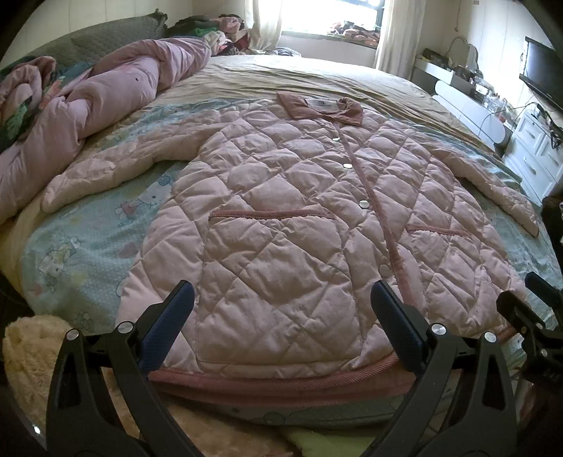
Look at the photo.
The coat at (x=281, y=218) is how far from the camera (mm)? 245mm.
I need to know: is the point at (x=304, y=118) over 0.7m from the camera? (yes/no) No.
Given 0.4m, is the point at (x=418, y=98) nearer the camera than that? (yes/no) No.
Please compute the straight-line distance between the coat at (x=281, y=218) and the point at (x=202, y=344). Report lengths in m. 0.157m.
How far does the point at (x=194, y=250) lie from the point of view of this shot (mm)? 214mm.
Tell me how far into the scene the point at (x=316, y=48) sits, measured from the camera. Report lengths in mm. 2050mm.
